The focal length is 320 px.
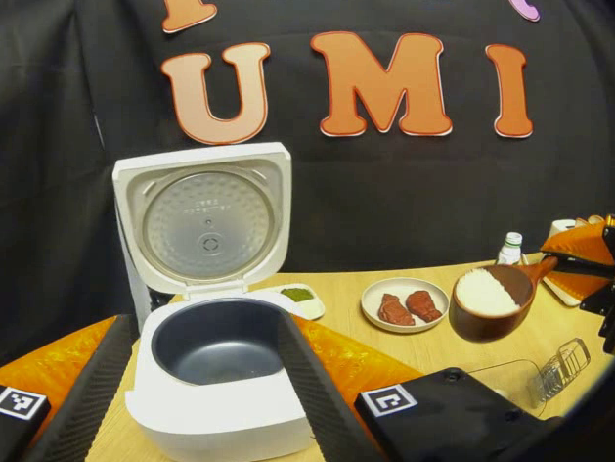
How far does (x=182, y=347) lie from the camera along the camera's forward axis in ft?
1.487

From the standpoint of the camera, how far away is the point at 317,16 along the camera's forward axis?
0.645 meters

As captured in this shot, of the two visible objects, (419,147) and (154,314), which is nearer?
(154,314)

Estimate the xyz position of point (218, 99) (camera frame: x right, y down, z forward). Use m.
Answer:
(-0.231, -0.419, 0.776)

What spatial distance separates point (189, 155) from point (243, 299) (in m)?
0.280

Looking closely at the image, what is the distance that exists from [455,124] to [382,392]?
82.1 centimetres

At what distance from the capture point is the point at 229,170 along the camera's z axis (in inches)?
15.18

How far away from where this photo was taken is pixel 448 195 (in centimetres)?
79.9

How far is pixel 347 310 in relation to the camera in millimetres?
697

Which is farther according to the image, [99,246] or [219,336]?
[99,246]

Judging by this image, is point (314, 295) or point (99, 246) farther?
point (99, 246)

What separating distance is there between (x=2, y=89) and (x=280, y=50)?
74.7cm

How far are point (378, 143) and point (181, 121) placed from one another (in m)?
0.575

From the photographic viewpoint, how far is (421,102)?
2.334ft

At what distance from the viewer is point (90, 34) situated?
685 millimetres

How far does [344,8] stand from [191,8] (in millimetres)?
458

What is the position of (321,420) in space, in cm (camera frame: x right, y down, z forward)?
(1.2, 7.3, 9.0)

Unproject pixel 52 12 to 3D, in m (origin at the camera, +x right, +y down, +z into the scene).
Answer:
(-0.767, -0.833, 0.516)

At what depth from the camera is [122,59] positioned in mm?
741

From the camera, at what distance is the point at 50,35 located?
1.743 ft

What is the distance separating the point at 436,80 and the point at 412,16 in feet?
0.677
